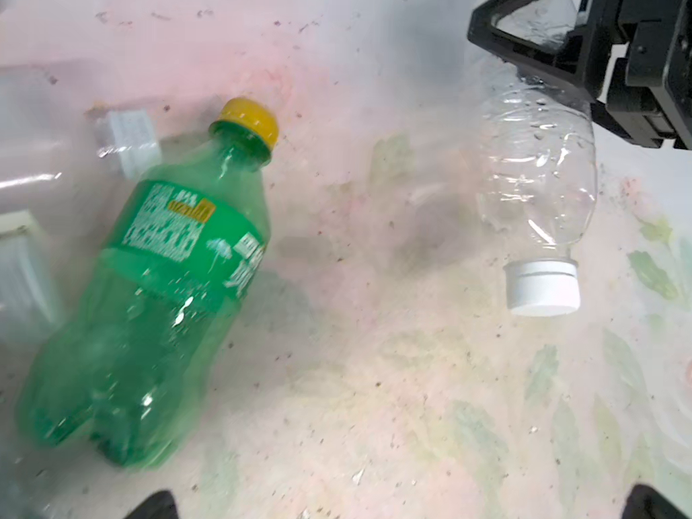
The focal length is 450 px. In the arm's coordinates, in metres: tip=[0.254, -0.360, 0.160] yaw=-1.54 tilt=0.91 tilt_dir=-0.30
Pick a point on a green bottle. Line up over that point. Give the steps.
Green bottle: at (161, 295)
Spot straight below the gripper: (277, 469)
Offset right in the image ≈ -0.058 m
Offset up in the image ≈ 0.063 m
Image right, in the arm's axes = (cos(yaw), sin(yaw)) = (cos(-1.54), sin(-1.54)) = (0.031, -1.000)
Image up, in the arm's axes = (-sin(yaw), cos(yaw)) = (1.000, 0.031)
Move = offset right * image right + offset up * image up = -0.058 * (0.031, -1.000) + 0.063 * (1.000, 0.031) = (0.061, 0.060) m
Goal = tip + move = (0.254, -0.360) + (0.061, 0.060) = (0.315, -0.300) m
Distance to move = sqrt(0.061^2 + 0.060^2) = 0.086 m
Lined up before the move (within 0.02 m)? 0.086 >= 0.02, so no
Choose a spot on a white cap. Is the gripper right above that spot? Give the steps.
White cap: at (542, 285)
Spot straight below the gripper: (277, 469)
Offset right in the image ≈ 0.092 m
Offset up in the image ≈ 0.070 m
Image right, in the arm's axes = (cos(yaw), sin(yaw)) = (cos(-1.54), sin(-1.54)) = (0.031, -1.000)
Image up, in the arm's axes = (-sin(yaw), cos(yaw)) = (1.000, 0.031)
Move = offset right * image right + offset up * image up = 0.092 * (0.031, -1.000) + 0.070 * (1.000, 0.031) = (0.073, -0.090) m
Goal = tip + move = (0.254, -0.360) + (0.073, -0.090) = (0.327, -0.450) m
Distance to move = sqrt(0.073^2 + (-0.090)^2) = 0.116 m
Lined up (within 0.02 m)? 0.116 >= 0.02, so no
